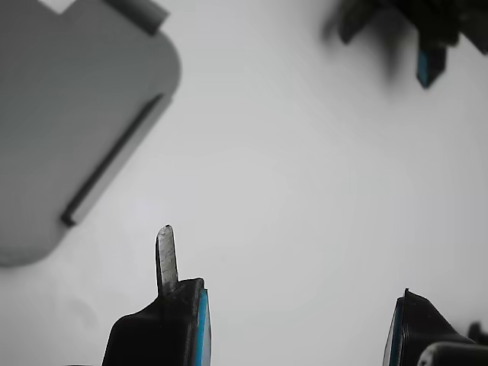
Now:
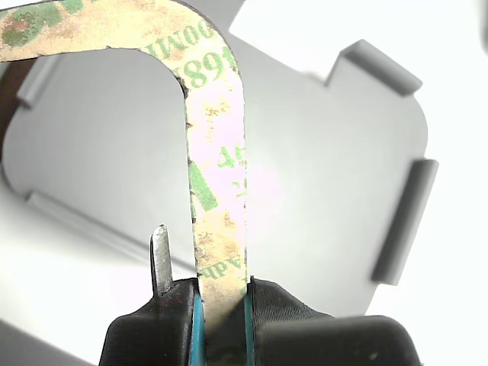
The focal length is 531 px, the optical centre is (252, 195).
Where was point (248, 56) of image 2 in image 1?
out of view
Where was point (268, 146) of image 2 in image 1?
out of view
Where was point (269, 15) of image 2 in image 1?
out of view
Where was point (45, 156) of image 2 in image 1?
out of view
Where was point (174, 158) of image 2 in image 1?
out of view
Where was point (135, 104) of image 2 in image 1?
out of view
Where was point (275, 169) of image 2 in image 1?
out of view
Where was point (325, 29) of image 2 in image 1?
out of view
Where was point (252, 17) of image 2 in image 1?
out of view
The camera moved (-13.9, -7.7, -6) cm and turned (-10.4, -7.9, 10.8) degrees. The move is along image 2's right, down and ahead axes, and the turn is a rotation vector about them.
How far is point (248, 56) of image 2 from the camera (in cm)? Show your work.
Same point in image 1: out of view, so can't triangulate
Estimated depth ≈ 32.0 cm
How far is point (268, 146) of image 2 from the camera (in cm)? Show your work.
Same point in image 1: out of view, so can't triangulate
Estimated depth ≈ 31.8 cm
